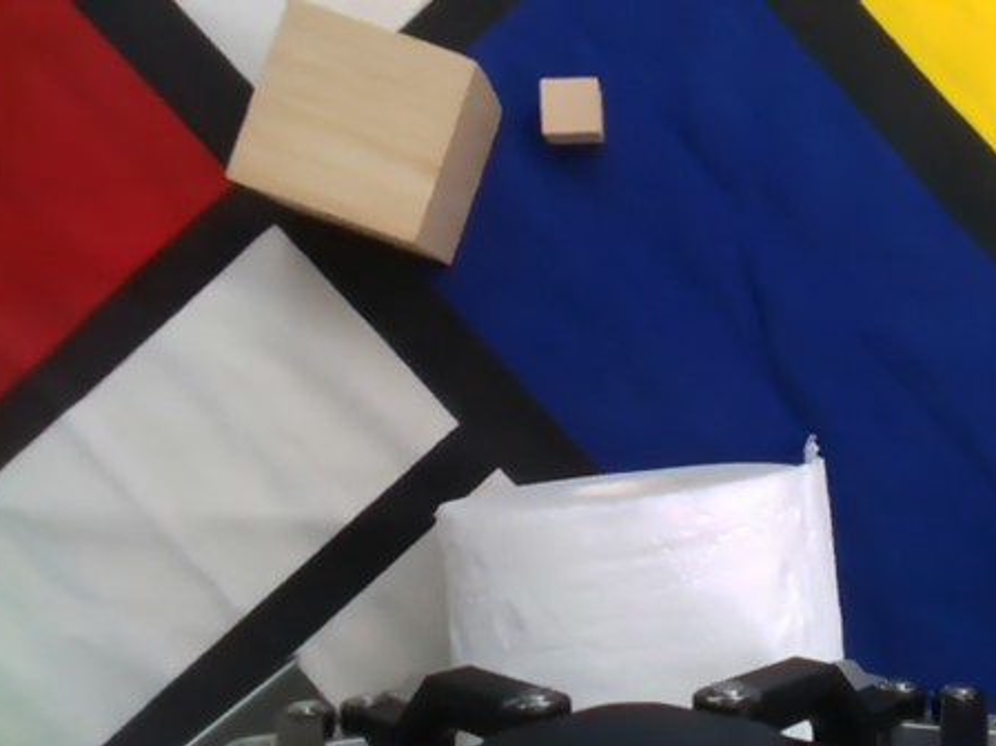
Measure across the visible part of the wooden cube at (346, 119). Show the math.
Real span ≈ 7.5 cm
Opposite edges: (255, 86), (482, 169)
Span in pixels = √((482 - 255)² + (169 - 86)²) = 242 px
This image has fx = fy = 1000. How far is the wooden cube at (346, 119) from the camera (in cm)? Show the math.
Depth = focal length × real span / span in pixels = 1000 × 7.5 / 242 = 31.0 cm
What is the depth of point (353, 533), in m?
0.360
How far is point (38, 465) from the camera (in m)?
0.357
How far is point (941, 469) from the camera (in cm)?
36.4
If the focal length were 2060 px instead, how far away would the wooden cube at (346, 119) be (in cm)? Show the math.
Depth = focal length × real span / span in pixels = 2060 × 7.5 / 242 = 63.8 cm
